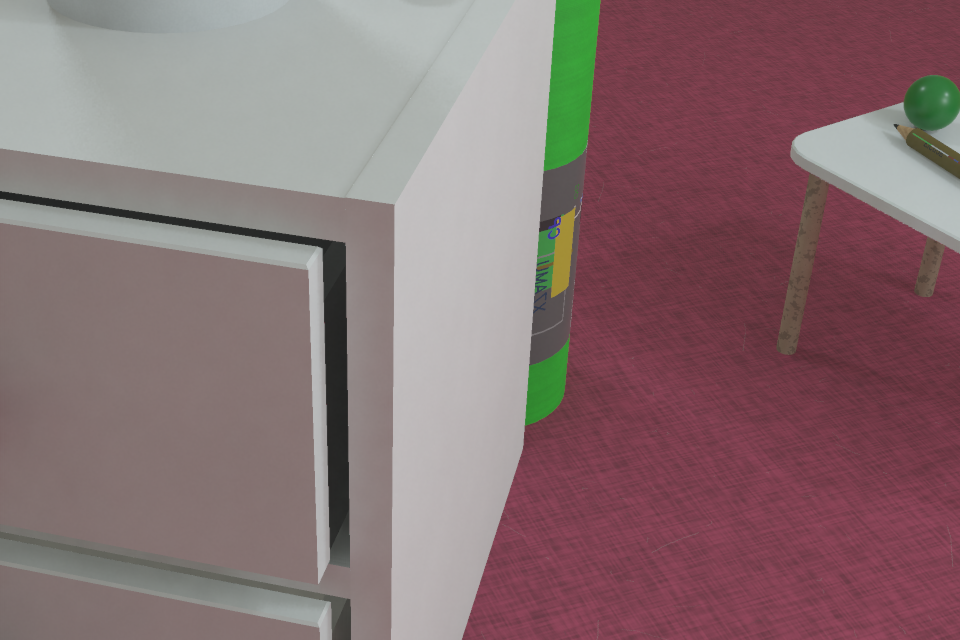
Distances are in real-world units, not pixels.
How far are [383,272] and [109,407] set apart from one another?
99 millimetres

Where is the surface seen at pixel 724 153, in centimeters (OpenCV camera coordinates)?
(18.5, -12.6, 104.9)

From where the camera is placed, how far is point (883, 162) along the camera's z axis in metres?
0.747

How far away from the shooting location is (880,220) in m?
0.969

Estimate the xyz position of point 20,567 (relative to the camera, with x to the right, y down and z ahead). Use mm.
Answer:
(-153, 83, 461)

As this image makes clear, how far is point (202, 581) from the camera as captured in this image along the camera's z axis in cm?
45.9

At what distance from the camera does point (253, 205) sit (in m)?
0.379

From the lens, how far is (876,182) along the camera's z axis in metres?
0.726

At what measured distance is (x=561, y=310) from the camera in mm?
730

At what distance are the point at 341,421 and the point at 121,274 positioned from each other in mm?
89

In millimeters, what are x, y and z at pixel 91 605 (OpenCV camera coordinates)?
(-130, 96, 463)

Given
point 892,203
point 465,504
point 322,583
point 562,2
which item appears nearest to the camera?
point 322,583

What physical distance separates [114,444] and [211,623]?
2.91 inches

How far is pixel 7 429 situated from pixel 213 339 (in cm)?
8.5

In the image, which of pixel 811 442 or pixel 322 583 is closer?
pixel 322 583

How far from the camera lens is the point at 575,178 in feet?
2.263

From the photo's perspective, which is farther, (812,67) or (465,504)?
(812,67)

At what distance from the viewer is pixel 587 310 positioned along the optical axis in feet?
2.806

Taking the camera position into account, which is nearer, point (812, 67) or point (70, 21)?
point (70, 21)

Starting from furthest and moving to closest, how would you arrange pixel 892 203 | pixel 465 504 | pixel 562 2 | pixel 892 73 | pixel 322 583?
1. pixel 892 73
2. pixel 892 203
3. pixel 562 2
4. pixel 465 504
5. pixel 322 583

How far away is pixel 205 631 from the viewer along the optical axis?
458mm

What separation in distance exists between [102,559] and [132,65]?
0.164m

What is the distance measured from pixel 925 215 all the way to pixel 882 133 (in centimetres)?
9.6
